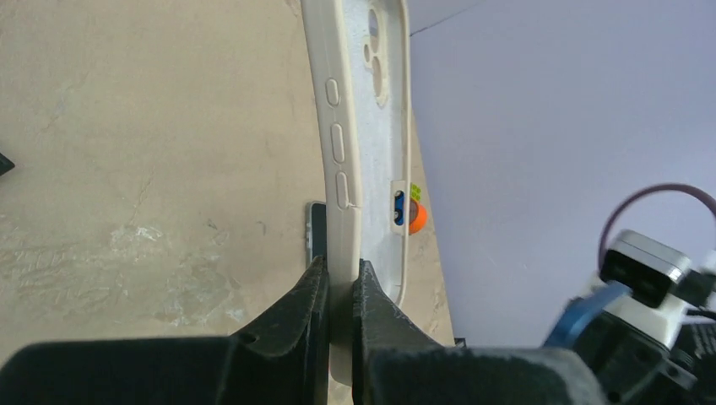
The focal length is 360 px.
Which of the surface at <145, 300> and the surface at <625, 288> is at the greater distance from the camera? The surface at <145, 300>, I'd say.
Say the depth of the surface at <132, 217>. The surface at <132, 217> sits about 34.3 cm away.
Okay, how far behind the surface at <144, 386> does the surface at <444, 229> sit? It's 81.6 cm farther away.
